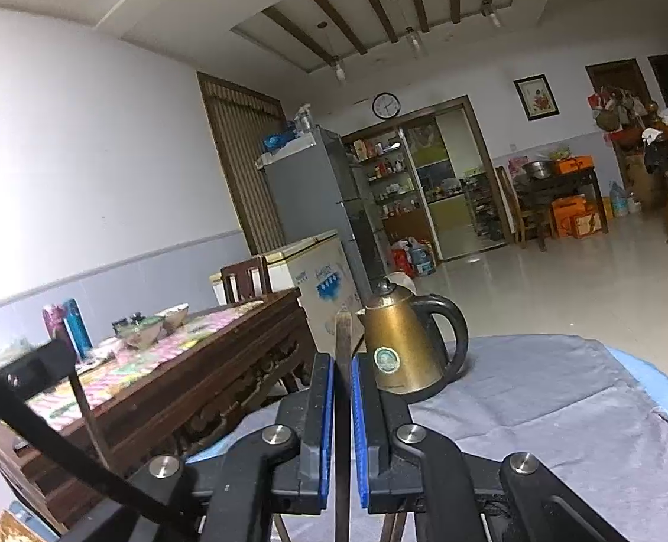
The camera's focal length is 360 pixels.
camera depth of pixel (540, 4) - 2.86 metres.
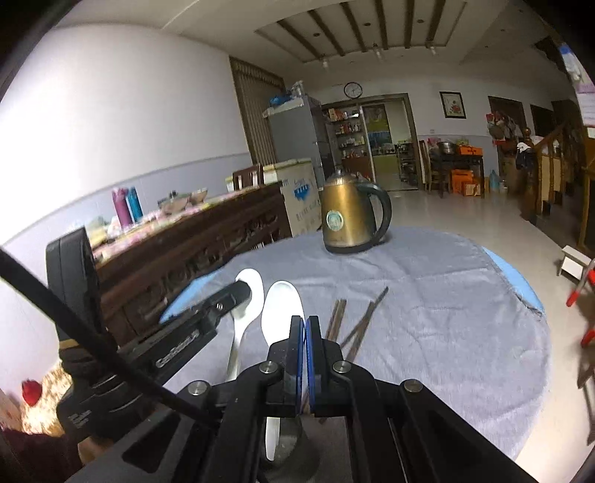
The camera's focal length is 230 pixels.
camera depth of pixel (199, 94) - 1.66 metres.
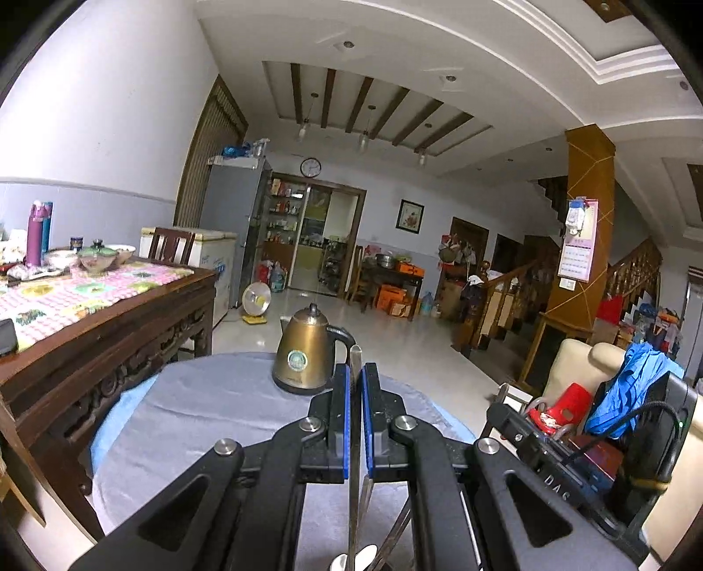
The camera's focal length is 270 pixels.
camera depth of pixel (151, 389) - 0.49 metres.
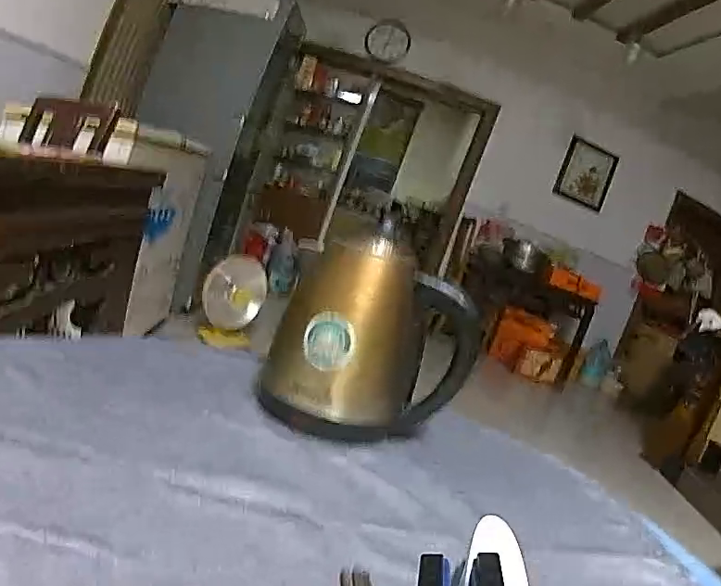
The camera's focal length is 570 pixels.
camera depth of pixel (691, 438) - 2.82 metres.
